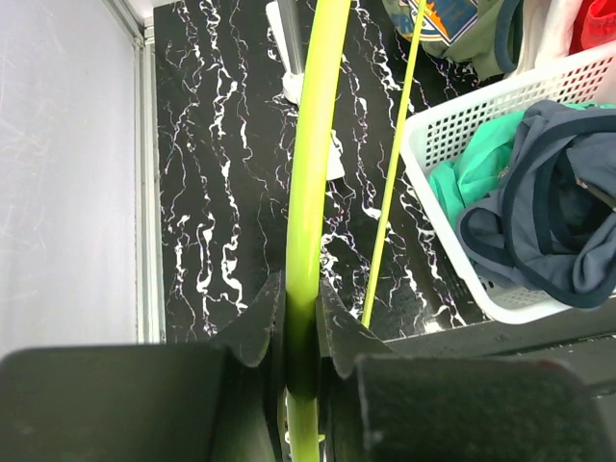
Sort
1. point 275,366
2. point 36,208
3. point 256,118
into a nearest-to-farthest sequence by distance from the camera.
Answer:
point 275,366 → point 36,208 → point 256,118

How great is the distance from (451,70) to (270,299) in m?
0.610

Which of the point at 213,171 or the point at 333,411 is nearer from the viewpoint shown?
the point at 333,411

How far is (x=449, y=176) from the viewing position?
47.8 centimetres

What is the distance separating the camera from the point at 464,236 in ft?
1.458

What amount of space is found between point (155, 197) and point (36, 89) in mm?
203

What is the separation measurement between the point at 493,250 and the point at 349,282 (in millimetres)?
182

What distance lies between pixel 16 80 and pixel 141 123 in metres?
0.219

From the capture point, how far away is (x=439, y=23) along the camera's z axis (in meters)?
0.544

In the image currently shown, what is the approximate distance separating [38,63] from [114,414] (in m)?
0.604

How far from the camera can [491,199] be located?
16.62 inches

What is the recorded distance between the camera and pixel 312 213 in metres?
0.114

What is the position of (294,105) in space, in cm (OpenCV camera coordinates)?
(-2.5, -21.2, 61.4)

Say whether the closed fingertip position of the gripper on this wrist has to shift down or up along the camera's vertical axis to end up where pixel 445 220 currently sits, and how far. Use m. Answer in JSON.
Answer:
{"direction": "up", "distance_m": 0.034}

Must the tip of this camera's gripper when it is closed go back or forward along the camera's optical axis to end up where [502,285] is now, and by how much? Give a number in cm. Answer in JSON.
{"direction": "forward", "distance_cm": 28.8}

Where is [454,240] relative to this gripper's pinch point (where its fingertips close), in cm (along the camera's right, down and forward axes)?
(15.7, -1.3, 25.0)

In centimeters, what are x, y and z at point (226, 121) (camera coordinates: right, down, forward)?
(-13.7, -18.7, 62.2)

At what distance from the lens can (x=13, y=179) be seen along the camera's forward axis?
15.87 inches

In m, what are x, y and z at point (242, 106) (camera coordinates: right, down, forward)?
(-0.113, -0.215, 0.629)

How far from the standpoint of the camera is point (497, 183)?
1.500 ft

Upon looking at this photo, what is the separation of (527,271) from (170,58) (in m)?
0.676

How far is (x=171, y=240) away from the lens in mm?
563

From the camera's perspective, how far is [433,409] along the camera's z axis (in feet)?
0.104

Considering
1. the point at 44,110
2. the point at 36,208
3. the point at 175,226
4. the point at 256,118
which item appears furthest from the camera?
the point at 256,118

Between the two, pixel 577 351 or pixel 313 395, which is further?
pixel 577 351

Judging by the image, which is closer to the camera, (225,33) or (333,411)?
(333,411)

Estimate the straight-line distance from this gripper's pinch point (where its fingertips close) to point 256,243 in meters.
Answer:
0.401
